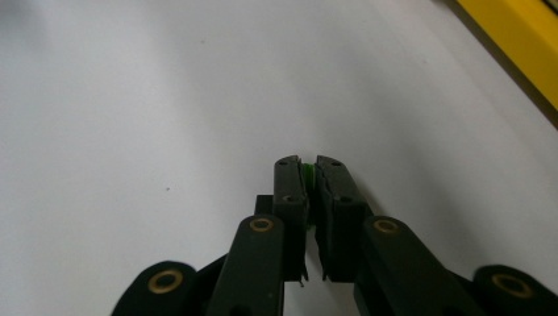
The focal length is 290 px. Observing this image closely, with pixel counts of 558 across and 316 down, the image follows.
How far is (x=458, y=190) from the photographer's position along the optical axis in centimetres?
11.1

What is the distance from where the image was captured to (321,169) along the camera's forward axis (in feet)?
0.295

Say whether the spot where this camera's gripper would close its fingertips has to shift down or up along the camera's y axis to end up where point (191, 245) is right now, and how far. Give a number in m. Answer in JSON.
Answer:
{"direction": "down", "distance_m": 0.028}

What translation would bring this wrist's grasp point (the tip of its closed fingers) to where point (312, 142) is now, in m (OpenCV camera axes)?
(0.006, -0.013, 0.009)

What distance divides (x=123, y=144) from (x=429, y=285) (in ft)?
0.420

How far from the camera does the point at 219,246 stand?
0.111 meters

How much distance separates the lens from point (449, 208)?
109 millimetres

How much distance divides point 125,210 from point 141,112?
0.045 m

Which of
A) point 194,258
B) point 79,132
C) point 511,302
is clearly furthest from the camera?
point 79,132

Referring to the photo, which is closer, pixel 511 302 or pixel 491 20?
pixel 511 302

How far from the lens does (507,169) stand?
0.112 m

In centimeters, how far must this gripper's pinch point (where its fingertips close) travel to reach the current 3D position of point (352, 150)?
2.5

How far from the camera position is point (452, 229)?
107 millimetres

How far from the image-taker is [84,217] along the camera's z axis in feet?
0.392

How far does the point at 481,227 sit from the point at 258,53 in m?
0.119

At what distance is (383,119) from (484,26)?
0.058 meters

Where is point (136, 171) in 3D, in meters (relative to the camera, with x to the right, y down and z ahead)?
(-0.062, 0.006, 0.124)

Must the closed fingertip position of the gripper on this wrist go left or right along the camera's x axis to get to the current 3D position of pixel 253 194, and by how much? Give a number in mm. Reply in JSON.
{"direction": "left", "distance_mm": 19}

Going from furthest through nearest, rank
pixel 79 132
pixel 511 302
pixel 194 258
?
pixel 79 132 → pixel 194 258 → pixel 511 302

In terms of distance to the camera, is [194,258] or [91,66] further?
[91,66]

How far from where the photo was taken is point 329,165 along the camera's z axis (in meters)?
0.091

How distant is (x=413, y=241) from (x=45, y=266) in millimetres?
137

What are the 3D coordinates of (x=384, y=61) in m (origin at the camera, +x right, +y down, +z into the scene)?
(0.049, -0.044, 0.131)

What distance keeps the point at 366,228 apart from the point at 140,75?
128 mm

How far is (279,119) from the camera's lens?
0.415 ft

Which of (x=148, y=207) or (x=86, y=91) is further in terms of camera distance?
(x=86, y=91)

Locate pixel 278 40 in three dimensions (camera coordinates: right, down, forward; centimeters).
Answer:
(0.0, -5.8, 14.0)
